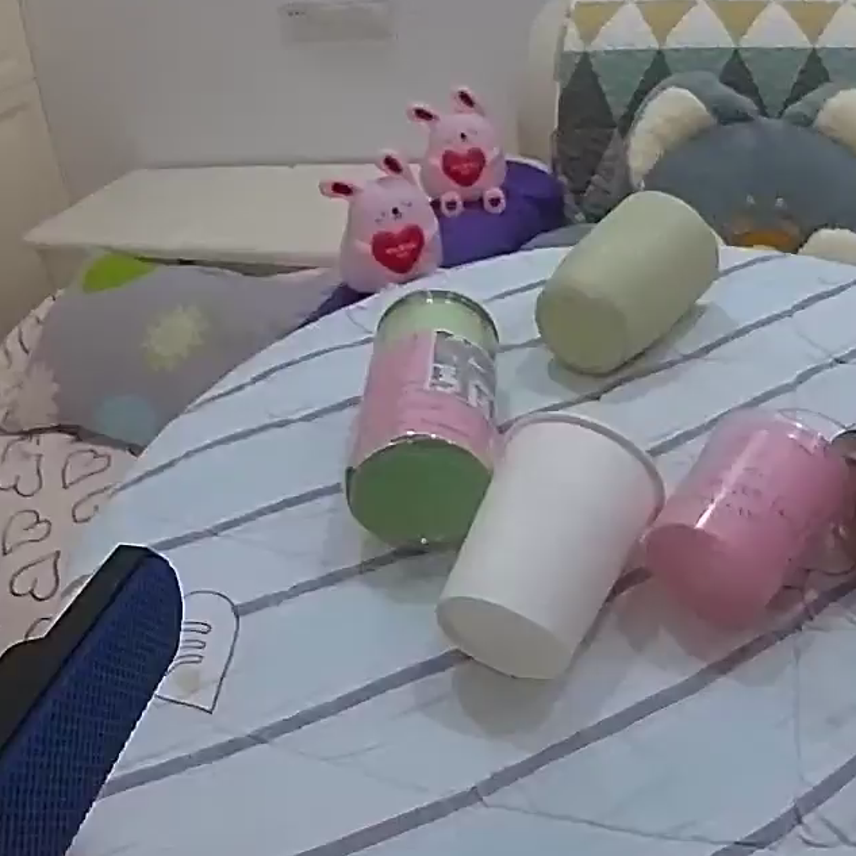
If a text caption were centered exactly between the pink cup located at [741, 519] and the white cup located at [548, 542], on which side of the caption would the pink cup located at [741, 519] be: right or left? Right.
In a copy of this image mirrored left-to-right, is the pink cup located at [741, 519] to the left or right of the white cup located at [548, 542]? Left.
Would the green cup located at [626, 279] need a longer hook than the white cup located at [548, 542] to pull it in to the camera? Yes.
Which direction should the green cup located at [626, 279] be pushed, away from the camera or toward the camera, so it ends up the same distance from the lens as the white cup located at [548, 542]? Toward the camera.
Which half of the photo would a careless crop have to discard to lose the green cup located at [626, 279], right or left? Right.
